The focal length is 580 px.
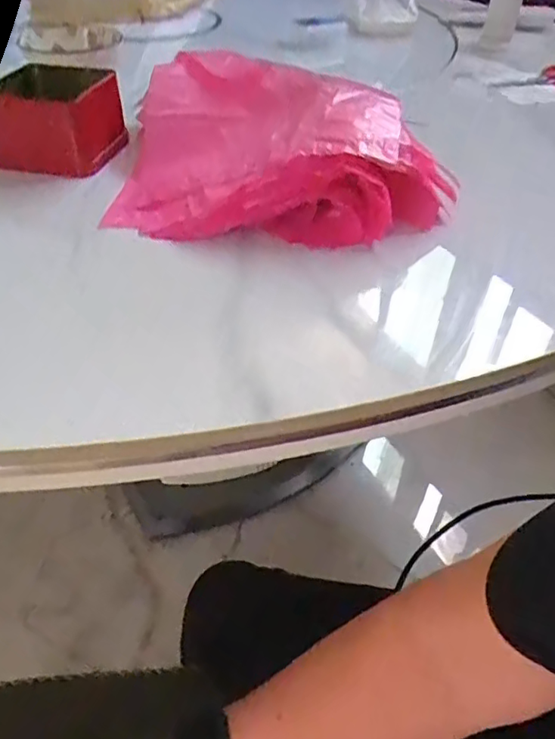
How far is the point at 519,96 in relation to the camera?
72.2cm

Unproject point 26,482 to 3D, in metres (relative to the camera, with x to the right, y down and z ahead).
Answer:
(-0.129, 0.058, 0.298)

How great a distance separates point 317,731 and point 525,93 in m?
0.718

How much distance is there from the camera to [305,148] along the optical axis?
1.343ft

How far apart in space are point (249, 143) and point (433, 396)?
0.836 feet

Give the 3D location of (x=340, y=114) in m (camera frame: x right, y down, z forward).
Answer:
(0.047, -0.190, 0.430)

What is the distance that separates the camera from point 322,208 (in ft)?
1.392

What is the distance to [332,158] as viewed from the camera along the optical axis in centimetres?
40.6

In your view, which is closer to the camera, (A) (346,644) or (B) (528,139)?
(A) (346,644)

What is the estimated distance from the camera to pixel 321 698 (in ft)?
1.014

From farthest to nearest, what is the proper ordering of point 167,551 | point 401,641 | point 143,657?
point 167,551 → point 143,657 → point 401,641

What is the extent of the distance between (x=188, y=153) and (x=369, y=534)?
77.6 cm

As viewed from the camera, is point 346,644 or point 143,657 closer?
point 346,644

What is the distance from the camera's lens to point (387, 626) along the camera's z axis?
0.302 m

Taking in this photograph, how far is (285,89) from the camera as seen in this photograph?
479mm

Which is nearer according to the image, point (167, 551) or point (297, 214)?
point (297, 214)

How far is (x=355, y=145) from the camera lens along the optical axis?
409 millimetres

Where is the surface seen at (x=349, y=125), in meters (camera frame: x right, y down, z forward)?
(0.052, -0.178, 0.420)

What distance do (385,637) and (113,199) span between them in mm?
384

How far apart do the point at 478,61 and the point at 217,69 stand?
1.383ft

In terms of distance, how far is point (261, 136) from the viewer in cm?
44.7

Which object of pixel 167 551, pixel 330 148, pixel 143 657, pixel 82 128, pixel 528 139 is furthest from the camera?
pixel 167 551

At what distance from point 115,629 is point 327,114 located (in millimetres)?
849
